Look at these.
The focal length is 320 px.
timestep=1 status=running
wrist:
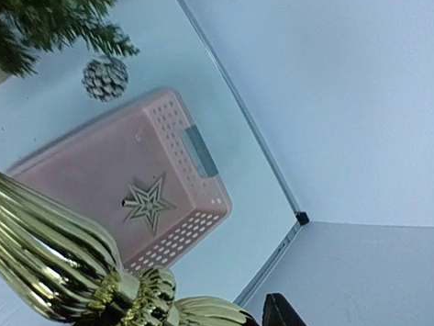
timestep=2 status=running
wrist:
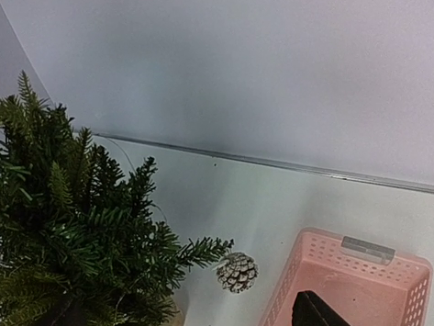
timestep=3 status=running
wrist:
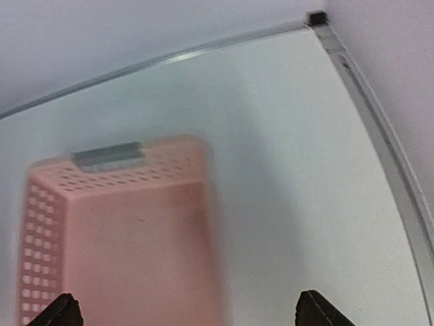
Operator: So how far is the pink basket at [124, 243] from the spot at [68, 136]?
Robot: 7.6 inches.
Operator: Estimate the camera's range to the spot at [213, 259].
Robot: 13.2 inches.
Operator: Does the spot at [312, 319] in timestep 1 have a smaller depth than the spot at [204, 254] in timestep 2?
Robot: Nope.
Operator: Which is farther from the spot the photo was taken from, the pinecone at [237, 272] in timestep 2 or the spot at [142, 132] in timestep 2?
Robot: The spot at [142, 132] in timestep 2.
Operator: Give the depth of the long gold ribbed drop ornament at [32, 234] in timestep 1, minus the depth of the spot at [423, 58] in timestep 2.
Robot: -12.8 inches.
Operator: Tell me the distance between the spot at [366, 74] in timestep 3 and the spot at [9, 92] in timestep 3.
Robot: 22.9 inches.
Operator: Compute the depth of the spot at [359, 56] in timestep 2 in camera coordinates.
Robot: 16.9 inches.
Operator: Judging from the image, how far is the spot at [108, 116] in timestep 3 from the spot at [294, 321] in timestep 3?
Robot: 14.3 inches.
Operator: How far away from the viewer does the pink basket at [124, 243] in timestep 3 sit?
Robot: 13.9 inches.
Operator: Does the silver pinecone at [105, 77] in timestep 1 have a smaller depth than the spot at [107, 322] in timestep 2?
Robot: Nope.
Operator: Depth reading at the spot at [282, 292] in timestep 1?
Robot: 23.2 inches.
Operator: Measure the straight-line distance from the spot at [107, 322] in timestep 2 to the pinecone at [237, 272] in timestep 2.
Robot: 5.6 inches.
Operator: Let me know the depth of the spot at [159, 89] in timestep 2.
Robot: 24.6 inches.
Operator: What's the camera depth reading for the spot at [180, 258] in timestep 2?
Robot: 9.9 inches.
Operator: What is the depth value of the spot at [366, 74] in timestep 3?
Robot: 16.1 inches.
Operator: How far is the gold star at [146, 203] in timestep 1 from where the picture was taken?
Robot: 18.9 inches.
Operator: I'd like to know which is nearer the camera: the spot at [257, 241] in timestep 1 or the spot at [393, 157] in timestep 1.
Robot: The spot at [393, 157] in timestep 1.
